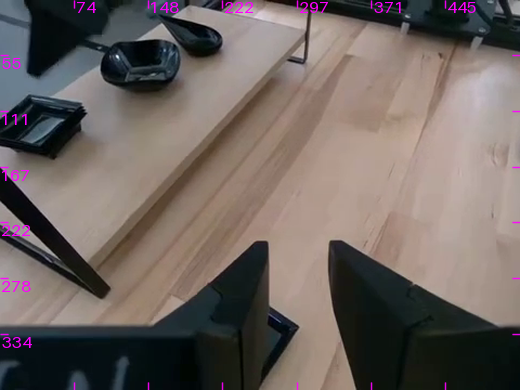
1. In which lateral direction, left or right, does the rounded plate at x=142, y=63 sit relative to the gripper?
left
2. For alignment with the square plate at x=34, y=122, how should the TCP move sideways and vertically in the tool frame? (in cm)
23.9 left, 1.0 up
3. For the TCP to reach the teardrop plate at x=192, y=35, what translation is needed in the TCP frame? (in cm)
10.5 left, 9.5 up, 36.9 forward
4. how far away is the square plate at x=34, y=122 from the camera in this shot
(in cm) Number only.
33.7
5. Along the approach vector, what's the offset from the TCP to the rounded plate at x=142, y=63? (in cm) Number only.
32.0
